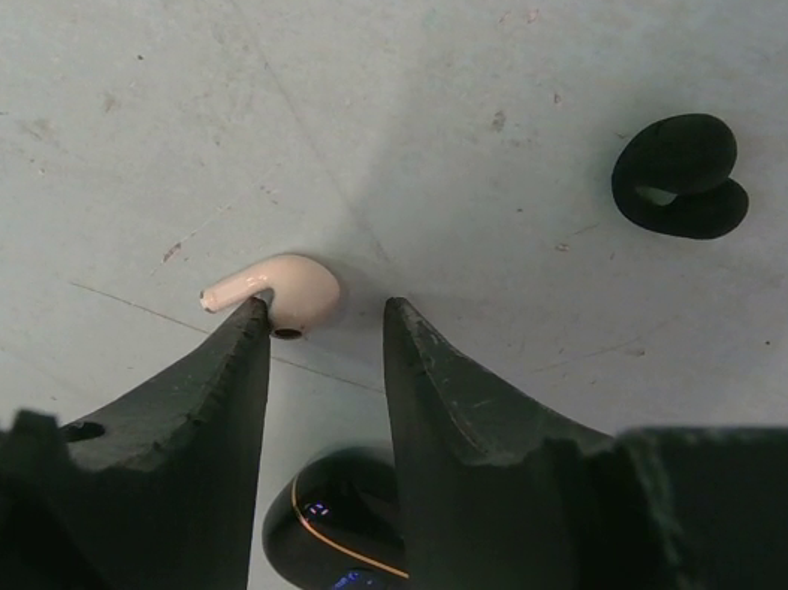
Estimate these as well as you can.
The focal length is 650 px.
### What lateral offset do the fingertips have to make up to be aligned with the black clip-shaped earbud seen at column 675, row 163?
Right by 6.5 centimeters.

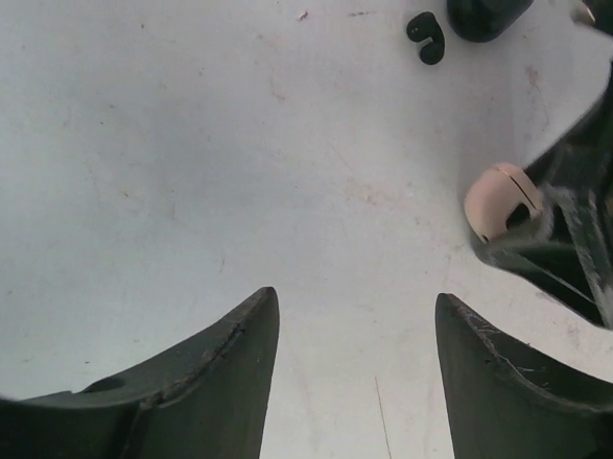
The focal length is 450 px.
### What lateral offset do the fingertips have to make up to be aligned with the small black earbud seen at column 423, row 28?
Right by 3.7 centimeters.

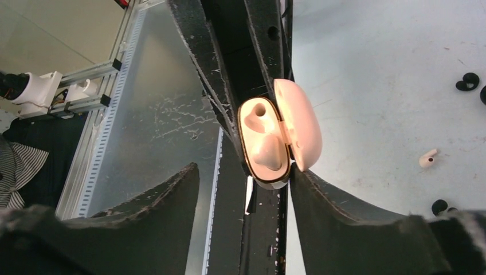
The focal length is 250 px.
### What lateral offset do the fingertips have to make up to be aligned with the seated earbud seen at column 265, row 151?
Right by 1.1 centimeters.

